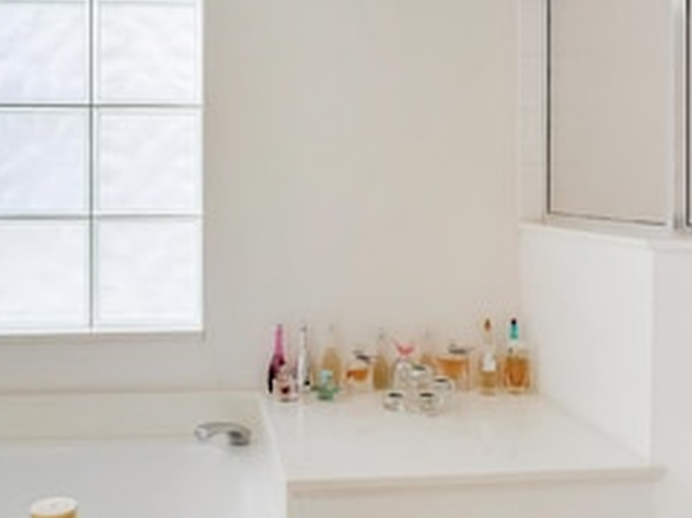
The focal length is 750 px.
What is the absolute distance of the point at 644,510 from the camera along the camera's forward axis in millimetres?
1570

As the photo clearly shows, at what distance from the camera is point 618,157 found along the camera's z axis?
182 cm

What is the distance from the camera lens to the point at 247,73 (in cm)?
200

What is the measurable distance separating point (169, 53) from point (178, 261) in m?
0.59

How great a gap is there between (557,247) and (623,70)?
1.49 ft

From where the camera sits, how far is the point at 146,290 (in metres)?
2.08

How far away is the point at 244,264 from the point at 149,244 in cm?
29

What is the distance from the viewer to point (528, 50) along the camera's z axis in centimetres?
212

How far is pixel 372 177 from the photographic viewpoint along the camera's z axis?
208 cm

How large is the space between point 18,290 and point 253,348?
667 millimetres

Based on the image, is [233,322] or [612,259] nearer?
[612,259]

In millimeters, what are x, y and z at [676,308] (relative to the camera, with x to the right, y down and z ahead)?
(634, 88, 1539)

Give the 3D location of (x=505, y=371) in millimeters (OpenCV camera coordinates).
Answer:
(411, 291, 2074)

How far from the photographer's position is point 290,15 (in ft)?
6.58

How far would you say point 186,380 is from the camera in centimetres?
204

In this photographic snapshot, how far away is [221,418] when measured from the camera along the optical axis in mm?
2046

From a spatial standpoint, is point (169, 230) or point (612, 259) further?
point (169, 230)

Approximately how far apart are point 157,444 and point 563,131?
1359mm

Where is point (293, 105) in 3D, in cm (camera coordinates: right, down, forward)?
(-15, -43, 203)

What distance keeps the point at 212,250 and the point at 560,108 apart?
1017 millimetres

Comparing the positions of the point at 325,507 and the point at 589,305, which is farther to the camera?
the point at 589,305
